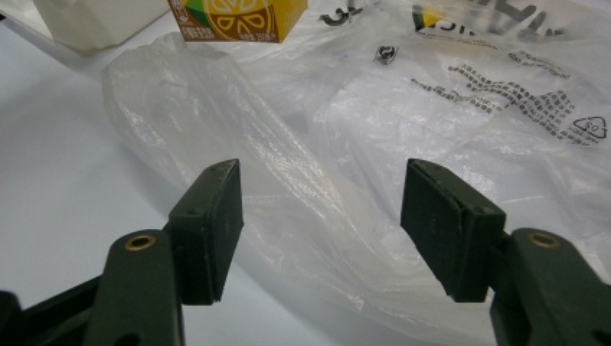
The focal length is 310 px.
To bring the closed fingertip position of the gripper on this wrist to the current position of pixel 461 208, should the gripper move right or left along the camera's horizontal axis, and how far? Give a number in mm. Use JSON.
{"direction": "right", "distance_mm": 28}

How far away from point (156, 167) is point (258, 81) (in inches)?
4.09

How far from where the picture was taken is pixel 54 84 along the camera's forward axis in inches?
13.14

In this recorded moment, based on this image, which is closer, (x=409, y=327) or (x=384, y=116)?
(x=409, y=327)

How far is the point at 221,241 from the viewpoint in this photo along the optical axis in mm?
75

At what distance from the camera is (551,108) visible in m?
0.182

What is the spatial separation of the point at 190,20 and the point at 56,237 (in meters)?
0.169

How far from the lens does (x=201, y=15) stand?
17.1cm

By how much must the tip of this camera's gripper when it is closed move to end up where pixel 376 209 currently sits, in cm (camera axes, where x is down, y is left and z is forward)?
(1.4, -3.0, 5.9)

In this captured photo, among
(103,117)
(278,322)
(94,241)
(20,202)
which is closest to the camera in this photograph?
(278,322)

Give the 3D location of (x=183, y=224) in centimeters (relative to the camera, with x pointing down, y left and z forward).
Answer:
(1.1, 2.6, 6.8)

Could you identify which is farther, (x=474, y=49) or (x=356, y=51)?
(x=356, y=51)

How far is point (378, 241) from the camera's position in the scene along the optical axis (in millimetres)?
161

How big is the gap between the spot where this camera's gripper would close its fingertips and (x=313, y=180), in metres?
0.074

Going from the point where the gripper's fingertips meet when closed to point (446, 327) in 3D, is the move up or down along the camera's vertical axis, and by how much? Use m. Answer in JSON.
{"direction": "down", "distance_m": 0.050}

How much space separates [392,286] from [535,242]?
9.1cm

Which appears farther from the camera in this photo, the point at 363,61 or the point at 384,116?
the point at 363,61

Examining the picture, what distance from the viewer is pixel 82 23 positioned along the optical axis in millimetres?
326

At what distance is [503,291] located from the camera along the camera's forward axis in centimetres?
6.7

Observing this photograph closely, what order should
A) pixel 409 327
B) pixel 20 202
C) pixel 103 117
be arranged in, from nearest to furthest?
1. pixel 409 327
2. pixel 20 202
3. pixel 103 117

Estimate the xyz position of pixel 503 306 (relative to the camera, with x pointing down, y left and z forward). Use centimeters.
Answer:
(2.9, -4.3, 6.7)

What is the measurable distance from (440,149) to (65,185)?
0.883ft

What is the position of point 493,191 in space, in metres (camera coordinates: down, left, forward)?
(0.010, -0.098, 0.162)

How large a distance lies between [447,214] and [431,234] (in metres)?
0.011

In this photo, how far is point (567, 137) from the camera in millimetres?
169

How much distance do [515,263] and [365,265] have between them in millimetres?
97

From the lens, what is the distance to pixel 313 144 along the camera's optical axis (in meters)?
0.206
